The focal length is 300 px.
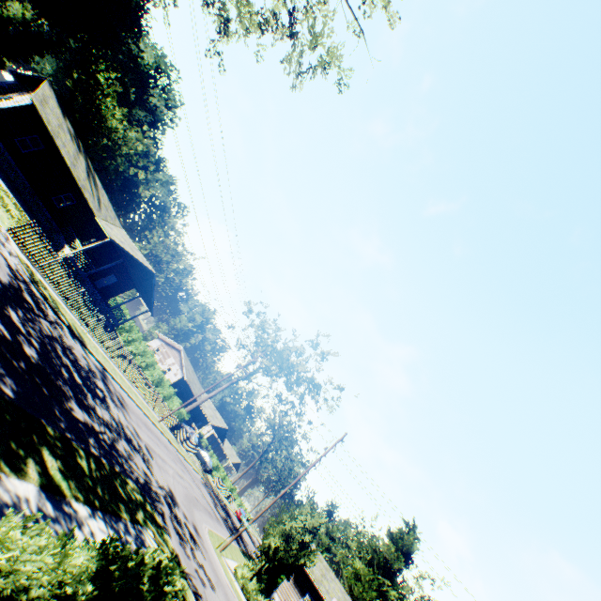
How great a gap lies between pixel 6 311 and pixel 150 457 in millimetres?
11246

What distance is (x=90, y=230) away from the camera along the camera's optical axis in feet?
102

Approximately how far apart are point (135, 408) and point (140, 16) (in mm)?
51760

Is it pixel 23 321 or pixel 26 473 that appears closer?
pixel 26 473

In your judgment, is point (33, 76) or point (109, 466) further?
point (33, 76)

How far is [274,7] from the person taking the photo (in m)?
18.3

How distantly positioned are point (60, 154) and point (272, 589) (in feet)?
150

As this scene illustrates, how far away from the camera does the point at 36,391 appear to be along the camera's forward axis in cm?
820

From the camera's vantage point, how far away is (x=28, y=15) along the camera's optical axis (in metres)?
67.8

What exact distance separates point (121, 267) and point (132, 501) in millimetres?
31709

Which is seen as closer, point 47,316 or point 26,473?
point 26,473

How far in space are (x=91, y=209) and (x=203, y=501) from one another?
95.6 ft

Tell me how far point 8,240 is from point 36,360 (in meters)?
8.25

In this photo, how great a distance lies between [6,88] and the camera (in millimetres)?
26641

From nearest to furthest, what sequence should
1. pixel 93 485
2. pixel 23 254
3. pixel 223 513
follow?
pixel 93 485 < pixel 23 254 < pixel 223 513

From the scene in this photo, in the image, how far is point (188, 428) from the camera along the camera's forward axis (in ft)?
155

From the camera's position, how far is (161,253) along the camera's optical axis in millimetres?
78125

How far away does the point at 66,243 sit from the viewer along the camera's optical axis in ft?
90.7

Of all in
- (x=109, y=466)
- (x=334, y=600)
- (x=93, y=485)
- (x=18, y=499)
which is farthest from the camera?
(x=334, y=600)

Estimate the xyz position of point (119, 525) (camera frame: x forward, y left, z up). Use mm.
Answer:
(8109, 4878, -6069)

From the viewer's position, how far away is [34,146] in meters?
32.2

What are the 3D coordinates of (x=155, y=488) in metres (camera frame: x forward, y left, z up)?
(13.95, 6.73, -8.74)

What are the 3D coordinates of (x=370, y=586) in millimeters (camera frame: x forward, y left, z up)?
(37812, -8803, -35981)
